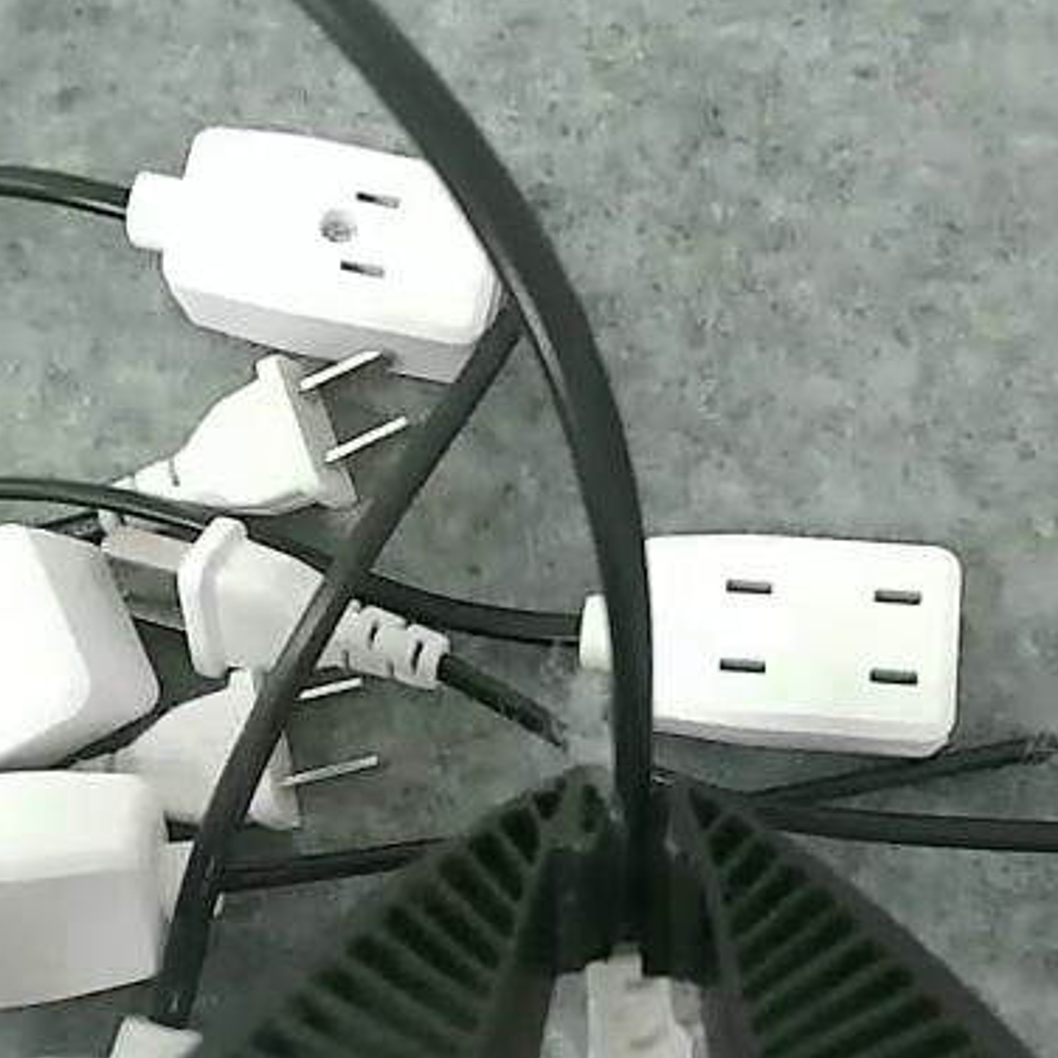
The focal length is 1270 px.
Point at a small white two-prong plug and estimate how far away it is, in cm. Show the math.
Pixel: (263, 454)
Edges: (260, 361), (265, 513)
Span in the image = sqrt((265 - 260)^2 + (513 - 361)^2) = 152 px
Actual span ≈ 2.4 cm
Depth = focal length * actual span / span in the image = 1270 * 2.4 / 152 = 20.1 cm
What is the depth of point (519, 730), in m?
0.203
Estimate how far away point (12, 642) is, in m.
0.178
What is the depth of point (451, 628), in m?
0.200
